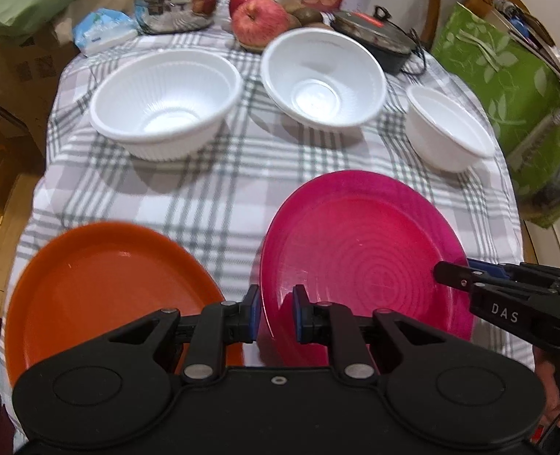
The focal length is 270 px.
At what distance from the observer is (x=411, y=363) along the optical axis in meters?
0.06

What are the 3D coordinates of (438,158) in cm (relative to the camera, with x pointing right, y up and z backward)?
(17.7, 7.8, -26.2)

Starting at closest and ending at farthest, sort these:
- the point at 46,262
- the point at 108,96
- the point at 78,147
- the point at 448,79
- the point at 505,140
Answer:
the point at 46,262, the point at 108,96, the point at 78,147, the point at 505,140, the point at 448,79

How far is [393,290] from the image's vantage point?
191 millimetres

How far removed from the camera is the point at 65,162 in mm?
206

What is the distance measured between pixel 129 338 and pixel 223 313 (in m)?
0.04

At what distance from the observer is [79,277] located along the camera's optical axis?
164 mm

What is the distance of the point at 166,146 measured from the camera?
0.18 meters

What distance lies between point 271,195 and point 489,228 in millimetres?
276

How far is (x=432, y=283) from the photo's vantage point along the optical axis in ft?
0.66

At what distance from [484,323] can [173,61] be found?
41.0 centimetres

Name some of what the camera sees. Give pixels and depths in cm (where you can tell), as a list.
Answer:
- pink plate [362,238]: 20.3 cm
- orange plate [106,282]: 16.8 cm
- small bowl [449,128]
- wide ribbed bowl [164,103]: 24.6 cm

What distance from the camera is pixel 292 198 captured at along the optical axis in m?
0.19

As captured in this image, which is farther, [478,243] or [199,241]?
[478,243]

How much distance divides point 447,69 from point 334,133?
50.4 centimetres

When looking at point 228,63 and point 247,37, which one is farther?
point 247,37

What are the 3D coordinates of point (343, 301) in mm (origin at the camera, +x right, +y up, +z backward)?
(44, -51, -180)

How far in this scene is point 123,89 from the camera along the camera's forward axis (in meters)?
0.20
